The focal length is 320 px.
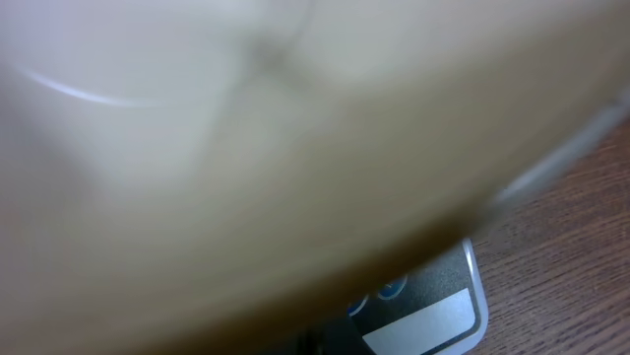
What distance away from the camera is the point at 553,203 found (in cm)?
14.8

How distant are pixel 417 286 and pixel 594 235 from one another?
0.350ft

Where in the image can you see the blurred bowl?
(246, 148)

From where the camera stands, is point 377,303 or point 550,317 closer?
point 377,303

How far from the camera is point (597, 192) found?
15.4 centimetres

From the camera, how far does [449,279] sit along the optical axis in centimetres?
11.1

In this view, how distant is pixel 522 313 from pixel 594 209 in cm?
6.4

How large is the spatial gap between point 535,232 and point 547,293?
27 millimetres

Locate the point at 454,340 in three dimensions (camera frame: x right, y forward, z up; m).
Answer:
(0.049, 0.112, -0.057)

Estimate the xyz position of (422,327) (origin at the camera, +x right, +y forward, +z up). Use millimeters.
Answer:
(37, 108, -51)

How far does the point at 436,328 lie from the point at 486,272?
4.2cm

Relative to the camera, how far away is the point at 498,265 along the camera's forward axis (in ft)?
0.448

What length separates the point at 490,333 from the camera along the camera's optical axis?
131 mm

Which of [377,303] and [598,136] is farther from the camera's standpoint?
[598,136]

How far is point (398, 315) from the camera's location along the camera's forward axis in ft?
0.348

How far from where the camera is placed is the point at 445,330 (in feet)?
0.363

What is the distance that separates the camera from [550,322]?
0.138m
